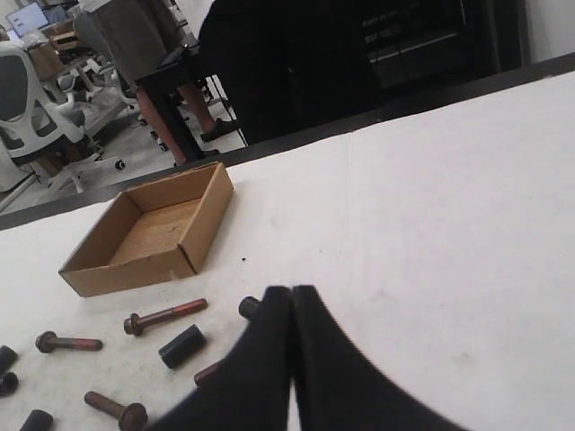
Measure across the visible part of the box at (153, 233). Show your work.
Actual size ≈ 17.6 cm
Edge pixels: (66, 259), (224, 213)
Size in the image = √((224 − 66)² + (259 − 213)²) = 165 px
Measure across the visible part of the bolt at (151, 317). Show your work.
Actual size ≈ 6.9 cm
Edge pixels: (124, 329), (200, 298)
Size in the image = √((200 − 124)² + (329 − 298)²) = 82 px
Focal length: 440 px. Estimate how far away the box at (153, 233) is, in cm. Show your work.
Depth = focal length × actual size / size in the image = 440 × 17.6 / 165 = 46.9 cm
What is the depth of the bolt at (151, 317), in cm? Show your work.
Depth = focal length × actual size / size in the image = 440 × 6.9 / 82 = 37.0 cm
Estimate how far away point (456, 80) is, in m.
2.079
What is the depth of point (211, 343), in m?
0.347
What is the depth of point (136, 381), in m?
0.345
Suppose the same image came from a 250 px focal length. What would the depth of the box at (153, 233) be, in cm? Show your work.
Depth = focal length × actual size / size in the image = 250 × 17.6 / 165 = 26.7 cm
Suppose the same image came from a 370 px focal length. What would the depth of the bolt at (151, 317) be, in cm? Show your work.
Depth = focal length × actual size / size in the image = 370 × 6.9 / 82 = 31.1 cm
